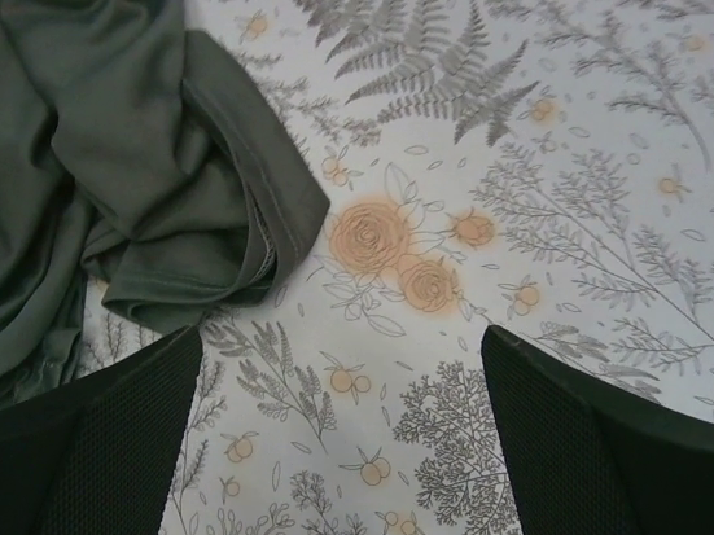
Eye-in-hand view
**Question:** Estimate how far from the lens the point at (541, 369) is. (Unit: cm)
**Answer:** 10.8 centimetres

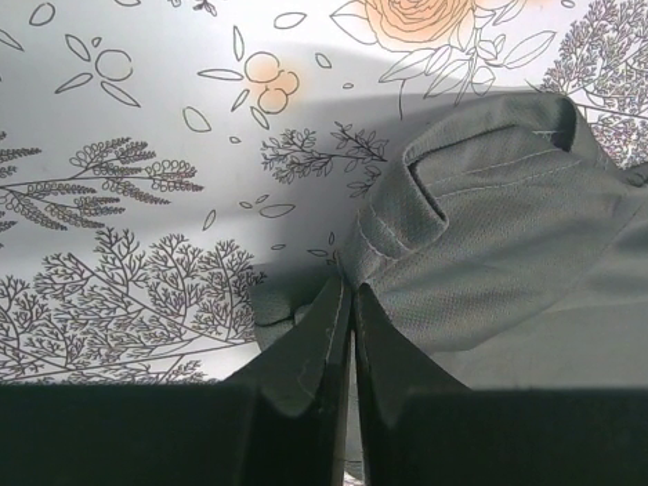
**Question:** Estimate how far from the lens the point at (242, 229) is. (Unit: cm)
**Answer:** 17.1 centimetres

